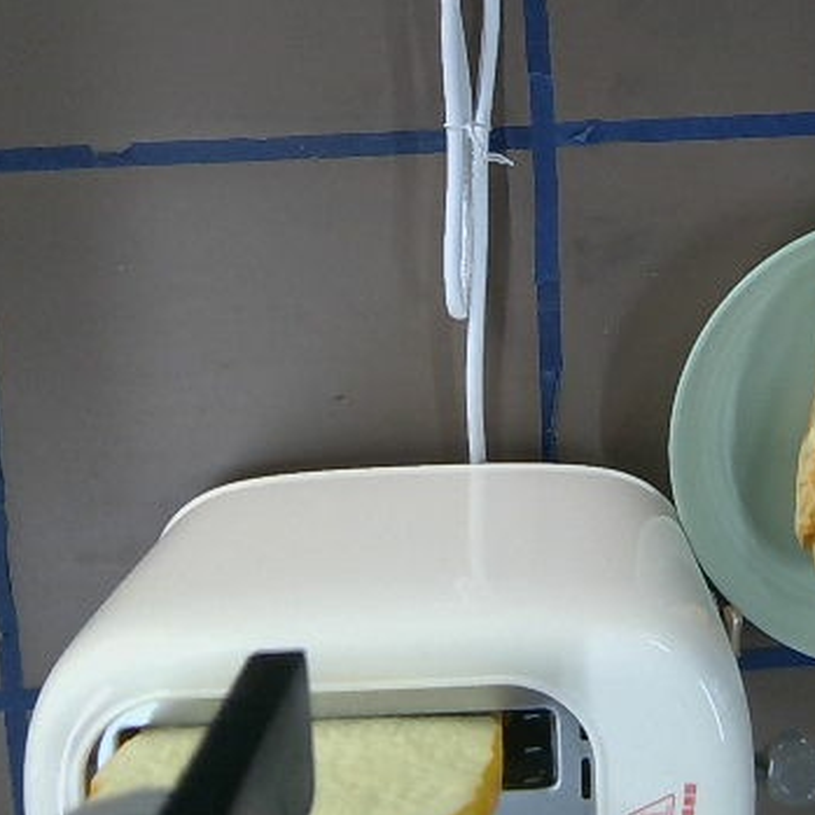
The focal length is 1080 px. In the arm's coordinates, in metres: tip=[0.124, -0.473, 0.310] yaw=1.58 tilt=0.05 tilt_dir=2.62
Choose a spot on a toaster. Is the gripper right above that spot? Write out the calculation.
Toaster: at (533, 594)
Going straight down, the gripper lands at: (564, 375)
Error right in the image ≈ -0.014 m
Error up in the image ≈ -0.050 m
Image right, in the arm's axes = (cos(yaw), sin(yaw)) = (cos(1.58), sin(1.58)) = (-0.009, 1.000)
Image up, in the arm's axes = (-sin(yaw), cos(yaw)) = (-1.000, -0.009)
Move = error right * image right + error up * image up = -0.014 * (-0.009, 1.000) + (-0.050) * (-1.000, -0.009) = (0.050, -0.014) m
Target = tip + move = (0.124, -0.473) + (0.050, -0.014) = (0.174, -0.487) m
Length of the move = sqrt(0.050^2 + (-0.014)^2) = 0.052 m
Lined up (within 0.02 m)? 0.052 >= 0.02, so no
